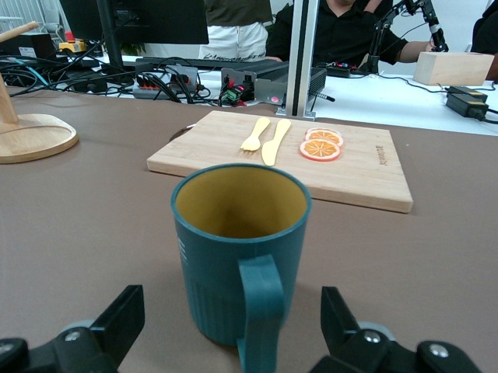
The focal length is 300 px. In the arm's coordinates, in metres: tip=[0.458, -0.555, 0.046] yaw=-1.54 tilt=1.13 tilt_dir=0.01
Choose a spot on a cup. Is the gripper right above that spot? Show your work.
Cup: at (241, 214)
Where the gripper would land: (232, 303)
Offset right in the picture ~ 0.004 m
Offset up in the picture ~ 0.077 m
Picture right, in the arm's axes = (cos(yaw), sin(yaw)) = (cos(-1.54), sin(-1.54)) = (0.031, -1.000)
Picture up, in the arm's axes = (-sin(yaw), cos(yaw)) = (1.000, 0.031)
Move = offset right * picture right + offset up * picture up = 0.004 * (0.031, -1.000) + 0.077 * (1.000, 0.031) = (0.077, -0.002) m
Goal = tip + move = (0.458, -0.555) + (0.077, -0.002) = (0.535, -0.557) m
Distance to move = sqrt(0.077**2 + (-0.002)**2) = 0.077 m
Lined up (within 0.02 m)? 0.077 >= 0.02, so no
